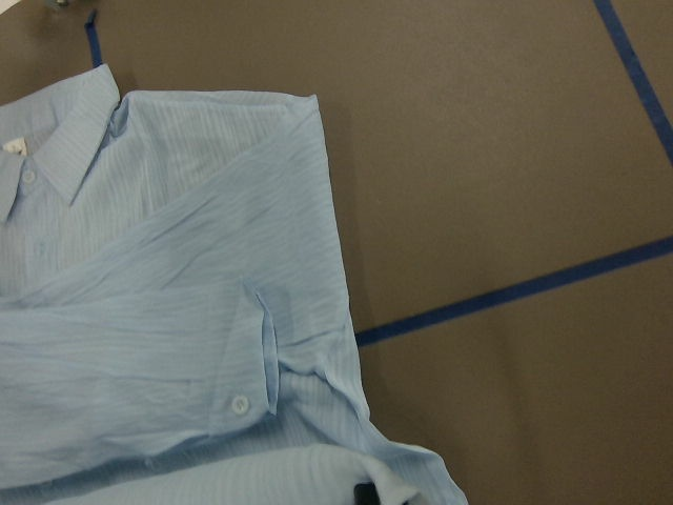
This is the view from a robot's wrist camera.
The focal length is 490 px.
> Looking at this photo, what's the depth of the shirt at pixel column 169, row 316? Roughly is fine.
37 centimetres
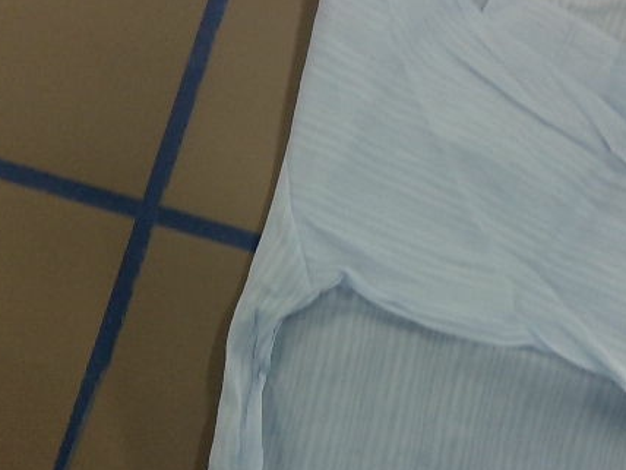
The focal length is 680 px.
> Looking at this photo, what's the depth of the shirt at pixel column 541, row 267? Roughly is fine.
36 centimetres
